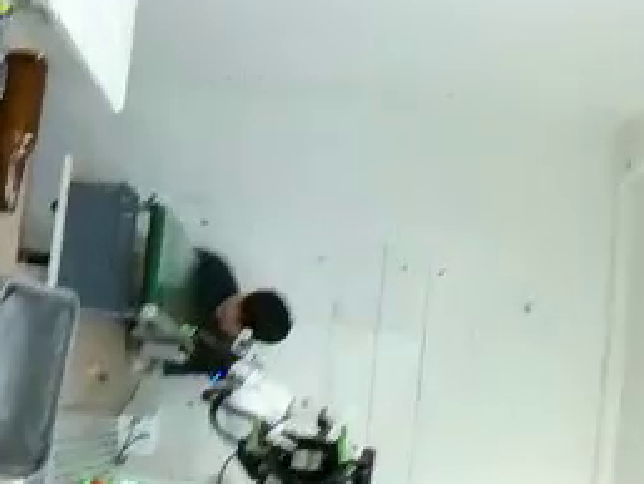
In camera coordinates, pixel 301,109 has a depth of 407 cm.
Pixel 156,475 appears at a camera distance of 296 cm.
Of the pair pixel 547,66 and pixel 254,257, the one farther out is pixel 254,257.
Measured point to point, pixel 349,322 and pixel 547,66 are 139 cm apart.
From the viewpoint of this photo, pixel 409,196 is 402 cm away.
